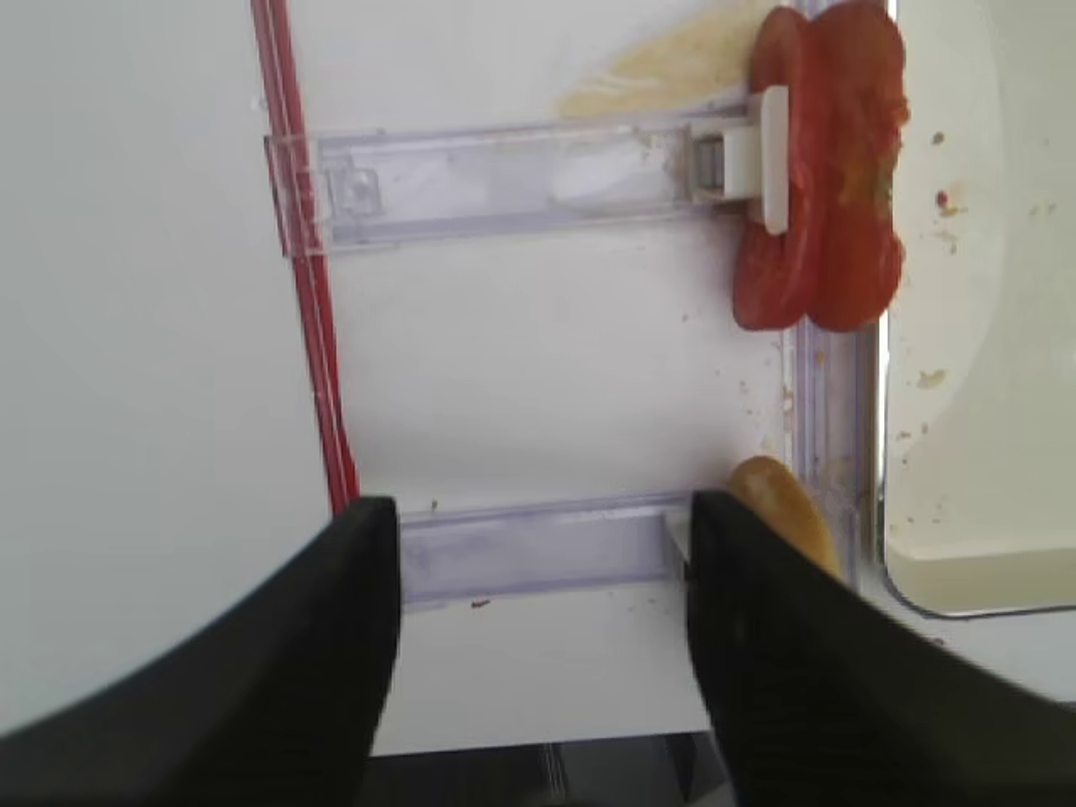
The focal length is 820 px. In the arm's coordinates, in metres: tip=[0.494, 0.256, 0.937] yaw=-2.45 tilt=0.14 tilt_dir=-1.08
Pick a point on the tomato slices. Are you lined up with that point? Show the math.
Tomato slices: at (826, 168)
Spot straight below the gripper: (524, 330)
Gap right in the picture: about 0.082 m
Gap up in the picture: about 0.054 m
Picture right, in the arm's axes = (cos(yaw), sin(yaw)) = (cos(-2.45), sin(-2.45)) = (-0.770, -0.638)
Picture up, in the arm's axes = (-sin(yaw), cos(yaw)) = (0.638, -0.770)
Move = gap right * picture right + gap up * picture up = 0.082 * (-0.770, -0.638) + 0.054 * (0.638, -0.770) = (-0.029, -0.094) m
New position = tip + move = (0.494, 0.256) + (-0.029, -0.094) = (0.465, 0.162) m
Length of the move = sqrt((-0.029)^2 + (-0.094)^2) = 0.098 m
Lined up (within 0.02 m)? 0.098 >= 0.02, so no
